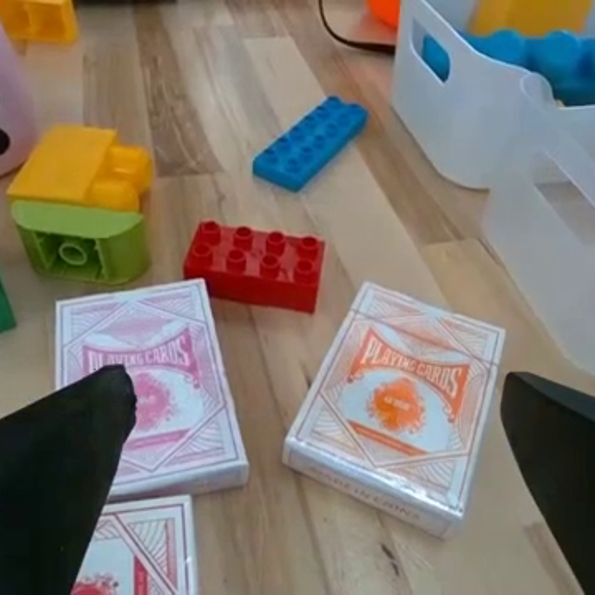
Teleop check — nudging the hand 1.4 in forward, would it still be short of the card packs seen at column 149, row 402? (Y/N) Y
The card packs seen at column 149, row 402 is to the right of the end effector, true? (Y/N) N
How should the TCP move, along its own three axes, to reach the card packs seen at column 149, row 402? 2.2 in to the left, 2.0 in down and 3.2 in forward
